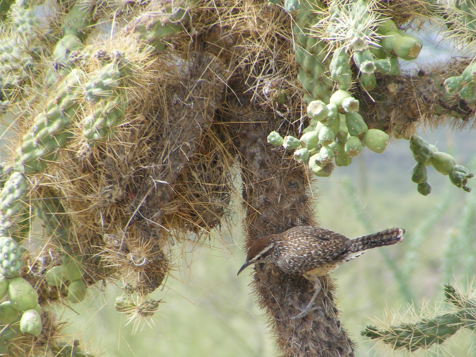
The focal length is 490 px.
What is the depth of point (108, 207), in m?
0.54
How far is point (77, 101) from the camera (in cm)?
51.3
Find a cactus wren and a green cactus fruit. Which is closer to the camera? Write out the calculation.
Cactus wren: at (313, 251), depth ≈ 57.7 cm
Green cactus fruit: at (340, 68), depth ≈ 48.0 cm
Comparison: 48.0 < 57.7
Answer: green cactus fruit
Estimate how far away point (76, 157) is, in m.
0.52
